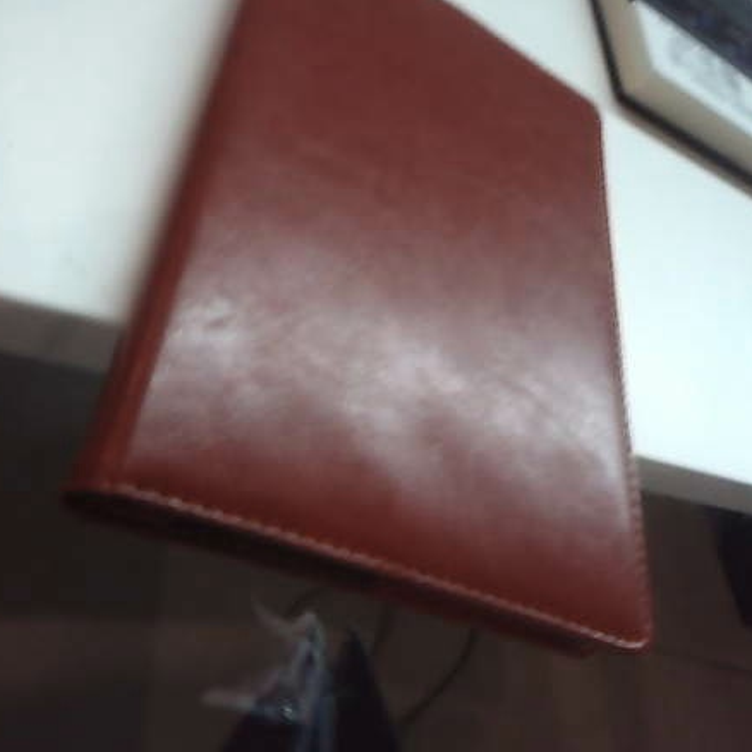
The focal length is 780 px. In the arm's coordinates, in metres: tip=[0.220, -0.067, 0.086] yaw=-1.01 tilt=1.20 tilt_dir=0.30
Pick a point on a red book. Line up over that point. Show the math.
Red book: pixel (390, 356)
Where the gripper would land: (179, 714)
Gap right in the picture ≈ 0.036 m
Gap up in the picture ≈ 0.084 m
Picture right, in the arm's axes = (cos(yaw), sin(yaw)) = (cos(-1.01), sin(-1.01)) = (0.532, -0.847)
Picture up, in the arm's axes = (-sin(yaw), cos(yaw)) = (0.847, 0.532)
Move = gap right · picture right + gap up · picture up = 0.036 · (0.532, -0.847) + 0.084 · (0.847, 0.532) = (0.090, 0.014) m
Goal = tip + move = (0.220, -0.067) + (0.090, 0.014) = (0.310, -0.053) m
Length of the move = √(0.090² + 0.014²) = 0.091 m
Lined up before the move (within 0.02 m)? 0.091 ≥ 0.02, so no
